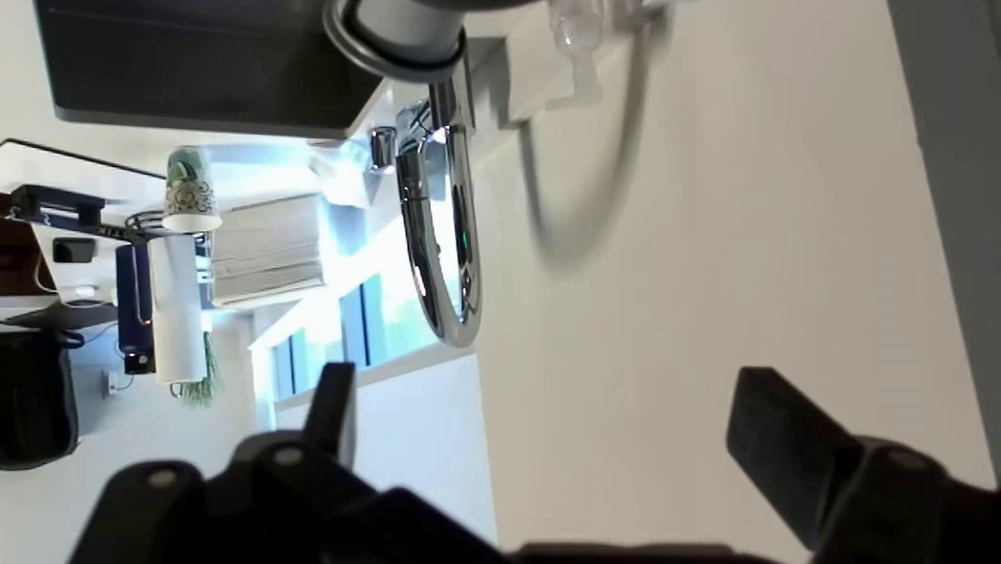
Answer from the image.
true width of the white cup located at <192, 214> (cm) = 6.7
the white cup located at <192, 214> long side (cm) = 12.6
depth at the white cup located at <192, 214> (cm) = 101.9
